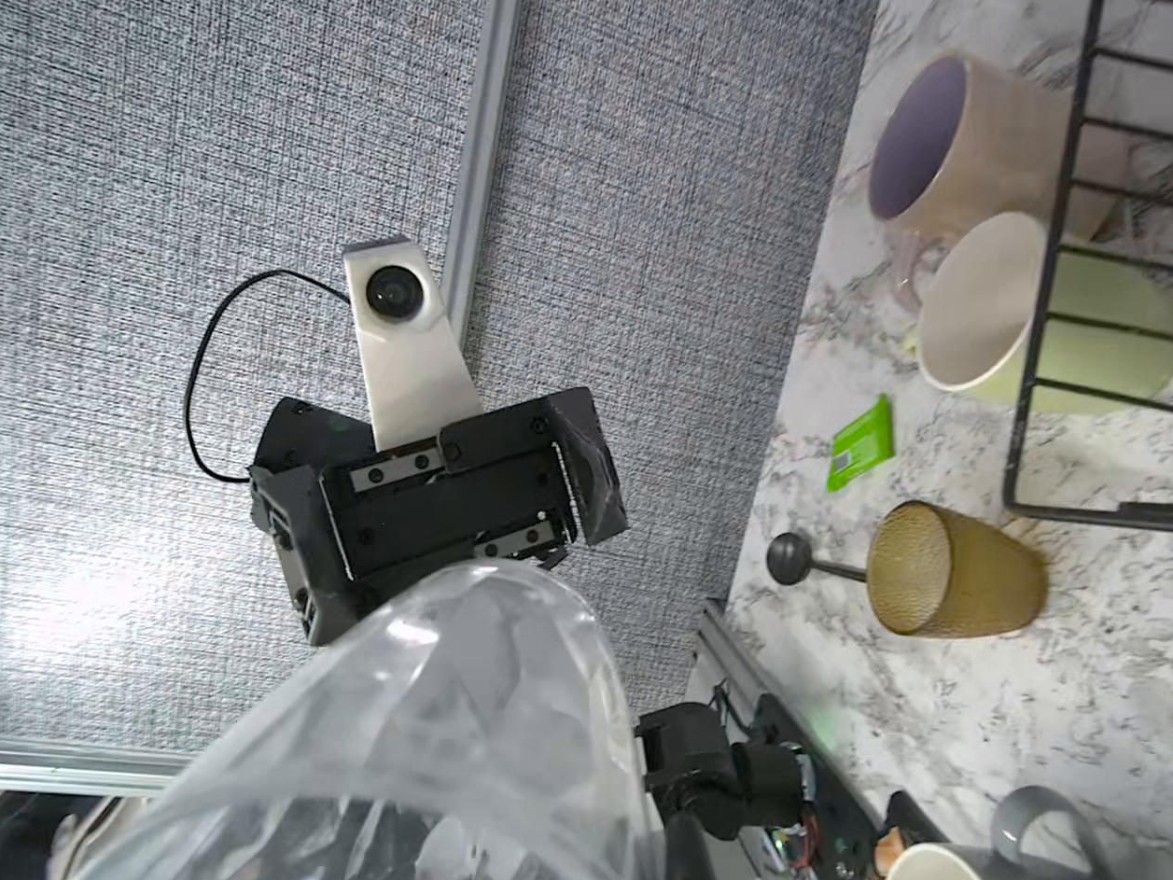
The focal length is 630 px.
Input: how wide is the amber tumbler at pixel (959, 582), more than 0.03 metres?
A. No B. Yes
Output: B
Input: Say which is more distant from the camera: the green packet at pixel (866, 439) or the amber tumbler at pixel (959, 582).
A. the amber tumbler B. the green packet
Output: B
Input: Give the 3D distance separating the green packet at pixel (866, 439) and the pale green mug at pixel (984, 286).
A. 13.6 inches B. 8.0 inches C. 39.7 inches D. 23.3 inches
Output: B
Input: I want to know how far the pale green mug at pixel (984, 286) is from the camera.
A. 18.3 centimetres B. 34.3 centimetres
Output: B
